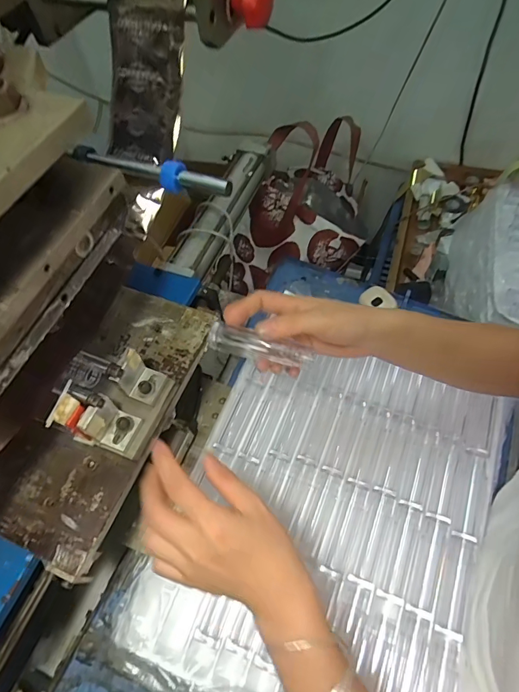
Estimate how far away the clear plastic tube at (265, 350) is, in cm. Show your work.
Endpoints: (210, 331), (310, 360)
Real size ≈ 8.9 cm
Size in pixels = √((310 - 210)² + (360 - 331)²) = 104 px
Focal length ≈ 420 px
Distance from the camera = focal length · real size / size in pixels = 420 · 8.9 / 104 = 35.9 cm
